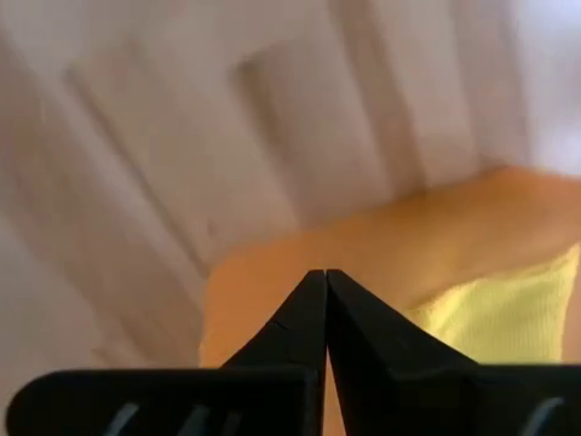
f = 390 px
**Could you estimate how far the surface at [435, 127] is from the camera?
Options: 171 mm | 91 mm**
171 mm

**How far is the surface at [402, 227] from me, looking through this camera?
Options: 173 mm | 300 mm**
173 mm

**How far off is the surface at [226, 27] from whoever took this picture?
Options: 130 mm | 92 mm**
130 mm

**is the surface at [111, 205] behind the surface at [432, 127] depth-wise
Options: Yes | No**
No

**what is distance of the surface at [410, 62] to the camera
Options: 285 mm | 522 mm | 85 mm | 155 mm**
155 mm

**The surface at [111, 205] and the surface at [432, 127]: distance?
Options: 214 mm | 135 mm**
135 mm

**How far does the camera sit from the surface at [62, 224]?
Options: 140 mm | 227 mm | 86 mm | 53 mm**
140 mm

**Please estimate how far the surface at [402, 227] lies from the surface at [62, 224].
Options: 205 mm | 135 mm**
135 mm

